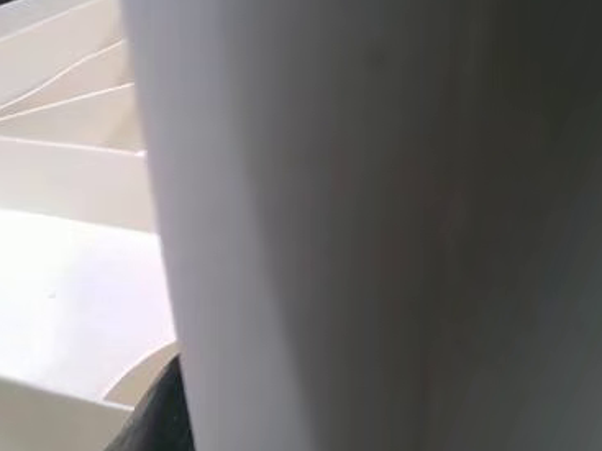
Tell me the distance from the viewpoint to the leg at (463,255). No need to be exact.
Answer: 50 mm
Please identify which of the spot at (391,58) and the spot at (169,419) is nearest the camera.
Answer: the spot at (391,58)
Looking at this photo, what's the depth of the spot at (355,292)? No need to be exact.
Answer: 53 mm
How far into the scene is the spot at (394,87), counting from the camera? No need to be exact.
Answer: 47 mm
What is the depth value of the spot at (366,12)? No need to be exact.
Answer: 46 mm
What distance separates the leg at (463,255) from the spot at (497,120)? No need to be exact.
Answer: 10 mm
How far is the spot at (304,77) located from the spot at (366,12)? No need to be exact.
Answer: 6 mm
